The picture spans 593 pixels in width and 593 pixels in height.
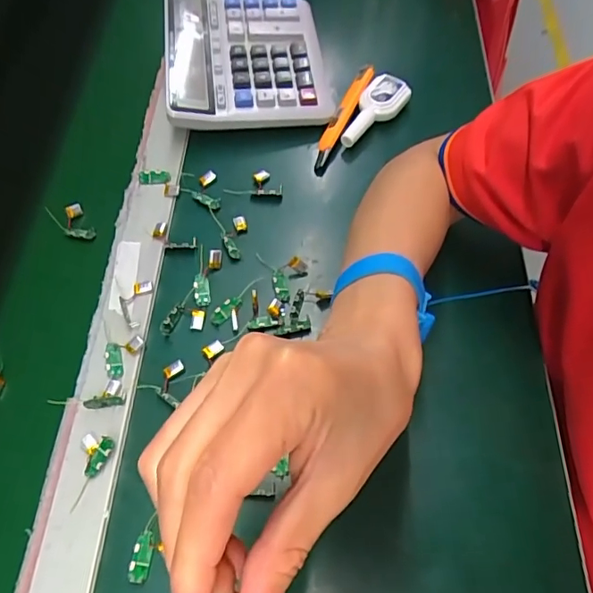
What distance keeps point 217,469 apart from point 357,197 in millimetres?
366

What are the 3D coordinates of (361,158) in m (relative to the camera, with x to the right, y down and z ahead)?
(0.061, -0.130, 0.476)

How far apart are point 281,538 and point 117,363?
25.2cm

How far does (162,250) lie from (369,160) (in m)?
0.211

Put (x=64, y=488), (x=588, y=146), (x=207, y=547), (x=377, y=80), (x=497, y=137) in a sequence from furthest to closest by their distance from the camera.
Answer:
(x=377, y=80) > (x=64, y=488) > (x=497, y=137) > (x=588, y=146) > (x=207, y=547)

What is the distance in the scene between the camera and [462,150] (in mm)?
330

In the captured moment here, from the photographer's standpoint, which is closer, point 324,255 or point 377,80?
point 324,255

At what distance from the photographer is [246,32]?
512 mm

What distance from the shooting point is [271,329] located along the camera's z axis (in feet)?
1.277

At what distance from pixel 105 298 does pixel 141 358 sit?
0.064 metres

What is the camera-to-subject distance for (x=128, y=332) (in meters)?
0.390

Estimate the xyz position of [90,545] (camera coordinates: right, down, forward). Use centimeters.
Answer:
(-13.3, 16.1, 32.8)

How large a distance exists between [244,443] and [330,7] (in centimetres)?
58.3

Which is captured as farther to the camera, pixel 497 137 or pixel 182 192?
pixel 182 192

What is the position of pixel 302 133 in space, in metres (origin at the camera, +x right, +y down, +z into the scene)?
(0.005, -0.154, 0.479)

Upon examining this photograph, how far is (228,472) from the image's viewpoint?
0.151 metres

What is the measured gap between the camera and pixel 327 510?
17.7cm

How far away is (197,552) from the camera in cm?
14.8

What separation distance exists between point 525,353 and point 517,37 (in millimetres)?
1277

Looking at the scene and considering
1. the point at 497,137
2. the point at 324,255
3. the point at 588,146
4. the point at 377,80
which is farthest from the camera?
the point at 377,80

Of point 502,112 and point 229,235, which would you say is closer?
point 502,112

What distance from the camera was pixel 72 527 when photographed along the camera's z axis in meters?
0.331

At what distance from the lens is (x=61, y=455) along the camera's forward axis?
356 millimetres
